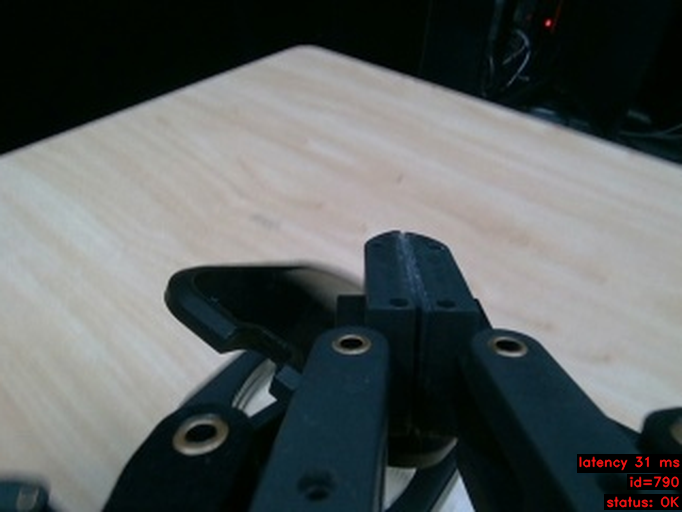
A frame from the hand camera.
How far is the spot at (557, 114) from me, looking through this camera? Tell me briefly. 1.743 meters, roughly.
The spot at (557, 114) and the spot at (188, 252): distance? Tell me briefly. Close to 1.796 meters.
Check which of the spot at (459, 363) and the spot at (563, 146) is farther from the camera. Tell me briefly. I'd go with the spot at (563, 146).
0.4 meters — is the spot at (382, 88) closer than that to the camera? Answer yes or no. no
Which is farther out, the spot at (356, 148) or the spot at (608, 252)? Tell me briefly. The spot at (356, 148) is further away.
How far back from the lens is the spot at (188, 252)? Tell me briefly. 0.311 meters, roughly.
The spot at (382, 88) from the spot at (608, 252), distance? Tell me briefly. They're about 0.291 meters apart.
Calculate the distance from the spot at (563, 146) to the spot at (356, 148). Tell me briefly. Somewhere around 0.186 meters.
